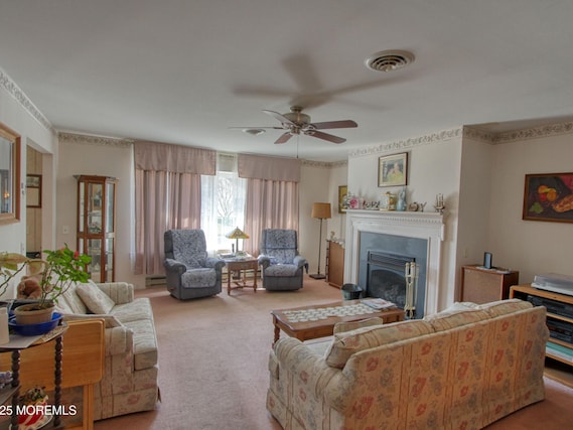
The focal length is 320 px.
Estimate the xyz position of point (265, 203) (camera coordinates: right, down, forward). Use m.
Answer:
(-0.41, -0.22, 6.21)

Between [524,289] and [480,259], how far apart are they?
899mm

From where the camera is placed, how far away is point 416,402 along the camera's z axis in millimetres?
1768

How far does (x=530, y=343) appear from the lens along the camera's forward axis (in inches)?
89.0

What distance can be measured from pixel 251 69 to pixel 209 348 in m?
2.61

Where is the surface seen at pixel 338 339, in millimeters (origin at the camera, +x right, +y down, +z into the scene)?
(277, 658, 1664)

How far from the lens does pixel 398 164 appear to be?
14.4 ft

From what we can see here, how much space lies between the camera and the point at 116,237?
5099mm

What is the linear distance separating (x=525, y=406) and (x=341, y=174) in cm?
479

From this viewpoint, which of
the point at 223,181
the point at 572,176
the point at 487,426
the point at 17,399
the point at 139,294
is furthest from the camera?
the point at 223,181

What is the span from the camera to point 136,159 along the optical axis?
5.11 metres

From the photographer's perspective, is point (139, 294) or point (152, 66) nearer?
point (152, 66)

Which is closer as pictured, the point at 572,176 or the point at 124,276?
the point at 572,176

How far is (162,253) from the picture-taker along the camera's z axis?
5397 mm

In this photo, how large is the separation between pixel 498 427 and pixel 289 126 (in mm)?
2768

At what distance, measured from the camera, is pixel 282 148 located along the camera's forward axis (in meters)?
5.42

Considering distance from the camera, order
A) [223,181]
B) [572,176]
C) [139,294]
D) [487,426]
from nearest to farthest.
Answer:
[487,426] < [572,176] < [139,294] < [223,181]

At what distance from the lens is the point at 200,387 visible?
2.55 meters

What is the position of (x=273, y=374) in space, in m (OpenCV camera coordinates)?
(-0.09, 1.09, 2.19)

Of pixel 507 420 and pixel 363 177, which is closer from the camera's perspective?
pixel 507 420

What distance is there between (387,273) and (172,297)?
325 centimetres

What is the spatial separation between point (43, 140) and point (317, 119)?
322cm

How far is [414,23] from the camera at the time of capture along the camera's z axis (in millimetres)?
1607
